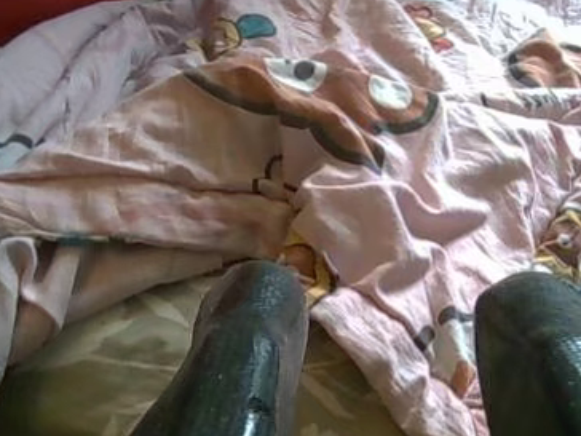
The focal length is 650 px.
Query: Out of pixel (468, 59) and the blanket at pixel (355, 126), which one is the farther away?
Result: Pixel (468, 59)
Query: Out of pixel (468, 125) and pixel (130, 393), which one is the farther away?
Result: Pixel (468, 125)
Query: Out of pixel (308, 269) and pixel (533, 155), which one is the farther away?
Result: Pixel (533, 155)
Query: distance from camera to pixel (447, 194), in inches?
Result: Roughly 20.8in
